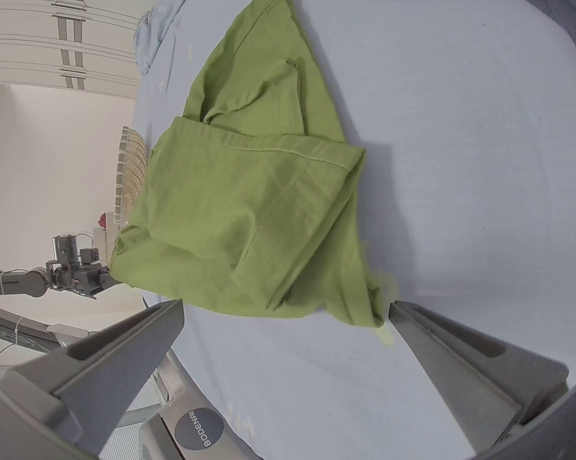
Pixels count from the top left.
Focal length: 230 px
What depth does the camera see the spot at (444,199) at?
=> 7.7 cm
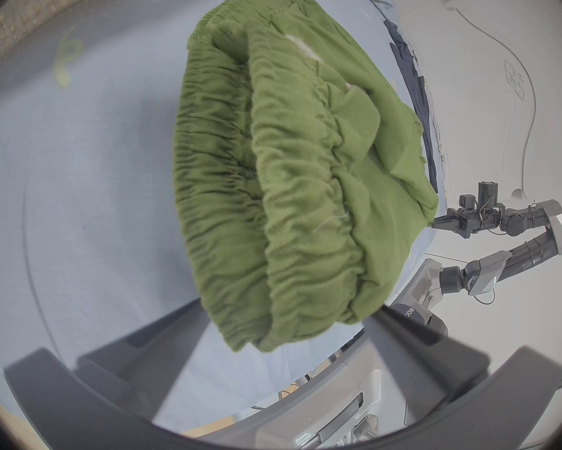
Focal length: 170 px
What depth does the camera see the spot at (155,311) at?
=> 7.4 cm
